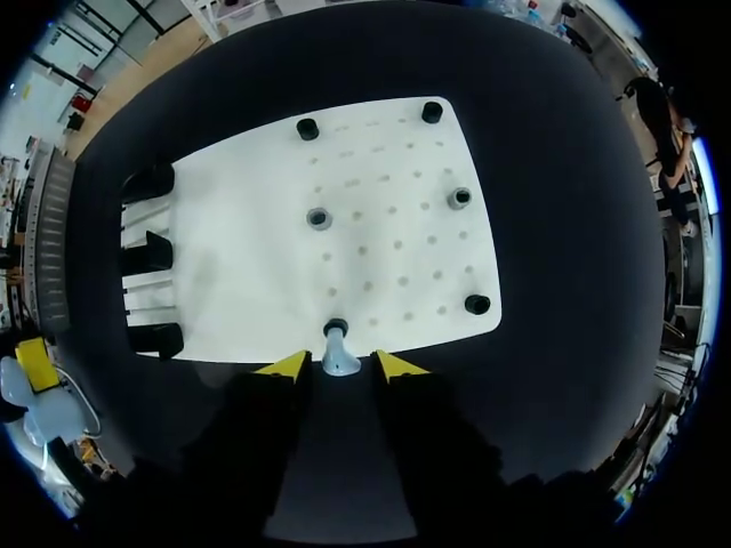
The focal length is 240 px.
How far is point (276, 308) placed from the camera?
0.14 meters

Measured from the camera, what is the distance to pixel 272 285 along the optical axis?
5.41 inches

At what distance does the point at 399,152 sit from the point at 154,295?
207 mm

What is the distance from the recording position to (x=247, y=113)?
0.15 meters

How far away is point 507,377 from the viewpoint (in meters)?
0.13

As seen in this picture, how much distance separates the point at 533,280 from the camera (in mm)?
129

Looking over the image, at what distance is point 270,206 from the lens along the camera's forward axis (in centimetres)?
13.9

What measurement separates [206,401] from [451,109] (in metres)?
0.29

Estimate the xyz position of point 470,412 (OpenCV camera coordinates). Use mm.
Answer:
(83, 102, 130)

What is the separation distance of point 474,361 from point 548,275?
8.1 centimetres

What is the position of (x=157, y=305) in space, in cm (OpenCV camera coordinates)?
(-15.4, 3.1, 14.5)

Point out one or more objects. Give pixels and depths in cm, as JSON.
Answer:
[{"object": "earbud", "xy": [335, 345], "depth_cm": 10.8}]

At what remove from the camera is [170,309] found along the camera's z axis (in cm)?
14.3

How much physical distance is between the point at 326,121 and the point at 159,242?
135 millimetres

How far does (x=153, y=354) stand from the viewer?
0.484 ft
